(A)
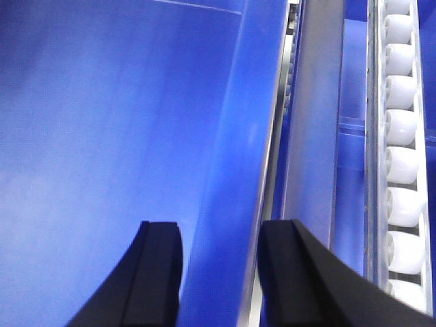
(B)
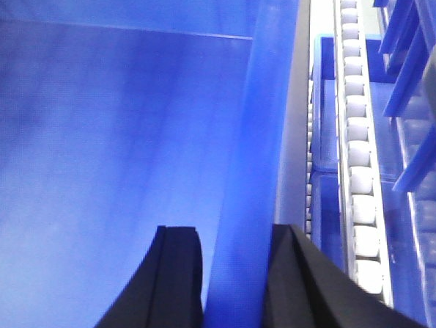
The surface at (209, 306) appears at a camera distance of 3.6 in.
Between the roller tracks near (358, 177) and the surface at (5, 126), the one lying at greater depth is the roller tracks near (358, 177).
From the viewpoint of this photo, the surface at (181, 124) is 12.0 in away.
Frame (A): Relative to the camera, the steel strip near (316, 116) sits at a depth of 9.9 in.
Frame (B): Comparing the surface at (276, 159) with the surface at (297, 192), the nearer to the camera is the surface at (276, 159).
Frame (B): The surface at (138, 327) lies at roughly 2.9 in from the camera.
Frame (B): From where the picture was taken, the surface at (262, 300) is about 3.5 in away.
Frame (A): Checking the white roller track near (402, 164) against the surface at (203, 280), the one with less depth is the surface at (203, 280).
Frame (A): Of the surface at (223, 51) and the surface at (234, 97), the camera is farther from the surface at (223, 51).
